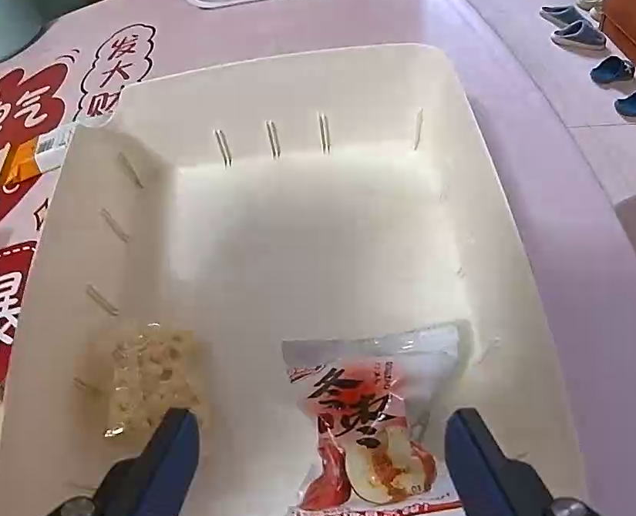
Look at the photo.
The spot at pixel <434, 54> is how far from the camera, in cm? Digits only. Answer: 27.3
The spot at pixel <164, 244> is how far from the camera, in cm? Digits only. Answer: 31.7
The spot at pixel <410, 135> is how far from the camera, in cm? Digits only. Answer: 33.1
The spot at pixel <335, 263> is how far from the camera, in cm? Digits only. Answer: 29.5
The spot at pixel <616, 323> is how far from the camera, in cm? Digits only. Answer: 25.4
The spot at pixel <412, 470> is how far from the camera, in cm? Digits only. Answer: 17.4
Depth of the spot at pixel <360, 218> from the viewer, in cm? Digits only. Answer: 31.1
